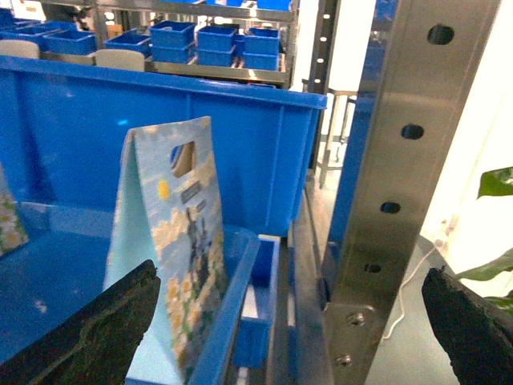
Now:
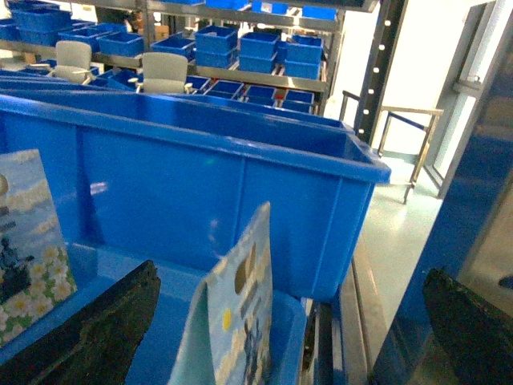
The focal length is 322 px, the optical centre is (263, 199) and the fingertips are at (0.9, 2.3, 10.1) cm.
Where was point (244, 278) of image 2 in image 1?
[183, 169]
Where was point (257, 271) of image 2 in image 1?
[200, 173]
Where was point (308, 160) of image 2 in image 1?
[249, 91]
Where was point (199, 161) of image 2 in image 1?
[145, 102]
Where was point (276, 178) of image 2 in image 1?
[222, 113]
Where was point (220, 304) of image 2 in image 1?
[152, 168]
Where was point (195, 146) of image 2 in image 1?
[139, 86]
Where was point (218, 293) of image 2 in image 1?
[149, 154]
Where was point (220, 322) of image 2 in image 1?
[155, 185]
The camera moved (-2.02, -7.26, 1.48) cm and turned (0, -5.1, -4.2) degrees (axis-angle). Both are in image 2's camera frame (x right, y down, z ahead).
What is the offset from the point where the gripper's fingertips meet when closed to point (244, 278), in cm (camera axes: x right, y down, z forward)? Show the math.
Match in image 1: (183, 169)
Lens distortion: small
Without the rotation = (183, 169) rotated by (0, 5.1, 4.2) degrees = (215, 165)
Disparity in y = 165 - 278 = -113 px
Pixels from centre = 165 - 199 = -34 px
Depth = (focal length × move down - pixels from centre × move ahead) / disparity = (322 × (-7.26) - (-34) × 1.48) / (-113) = (-2337.72 - (-50.32)) / (-113) = -2287.4 / (-113) = 20.2 cm
Right of the camera = (x - centre x) × depth / focal length = (244 - 263) × 20.2 / 322 = -1.2 cm
Down from the camera = (y - centre y) × depth / focal length = (278 - 199) × 20.2 / 322 = 5.0 cm
From the fingertips = (right, down, depth) - fingertips = (-1.2, 5.0, 20.2) - (0.9, 2.3, 10.1) = (-2.1, 2.7, 10.1) cm
Between the fingers? no
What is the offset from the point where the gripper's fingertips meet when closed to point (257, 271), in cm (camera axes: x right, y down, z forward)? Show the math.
Match in image 1: (200, 173)
Lens distortion: small
Without the rotation = (200, 173) rotated by (0, 5.1, 4.2) degrees = (231, 170)
Disparity in y = 170 - 271 = -101 px
Pixels from centre = 170 - 199 = -29 px
Depth = (focal length × move down - pixels from centre × move ahead) / disparity = (322 × (-7.26) - (-29) × 1.48) / (-101) = (-2337.72 - (-42.92)) / (-101) = -2294.8 / (-101) = 22.7 cm
Right of the camera = (x - centre x) × depth / focal length = (257 - 263) × 22.7 / 322 = -0.4 cm
Down from the camera = (y - centre y) × depth / focal length = (271 - 199) × 22.7 / 322 = 5.1 cm
From the fingertips = (right, down, depth) - fingertips = (-0.4, 5.1, 22.7) - (0.9, 2.3, 10.1) = (-1.3, 2.8, 12.6) cm
Between the fingers? no
